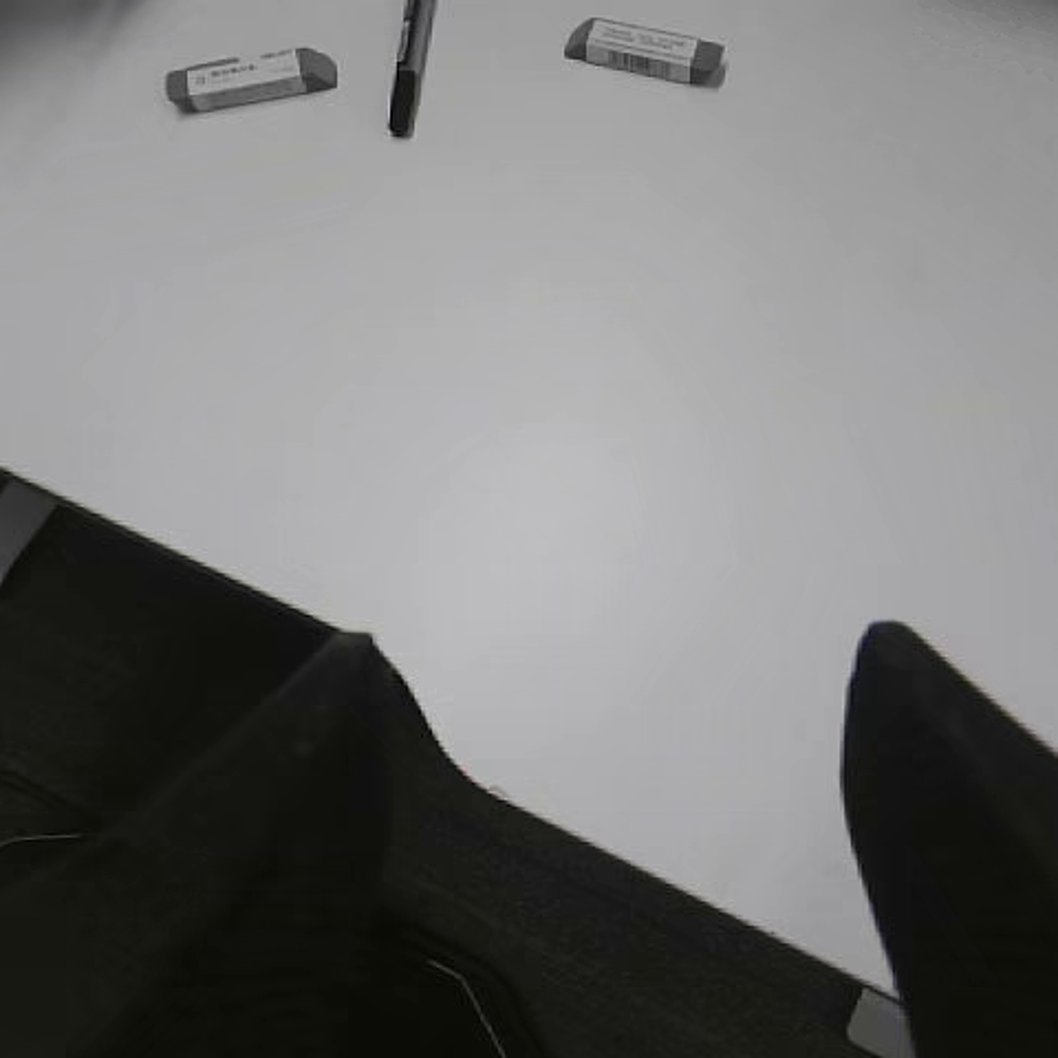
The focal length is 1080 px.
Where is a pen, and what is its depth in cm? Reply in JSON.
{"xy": [417, 31], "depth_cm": 44.4}
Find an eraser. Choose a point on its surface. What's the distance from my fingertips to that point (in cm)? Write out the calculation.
Where the fingertips would meet: at (624, 716), depth ≈ 12.1 cm
Eraser: at (671, 56), depth ≈ 43.4 cm
Ahead = object depth - fingertip depth = 43.4 - 12.1 = 31.3 cm
Right of the fingertips ≈ 1.6 cm
Down from the fingertips ≈ -19.8 cm
Total distance = √(ahead² + right² + down²) = √(31.3² + 1.6² + (-19.8)²) = 37.1 cm
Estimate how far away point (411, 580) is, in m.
0.353
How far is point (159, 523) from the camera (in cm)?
36.3
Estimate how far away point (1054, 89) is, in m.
0.438
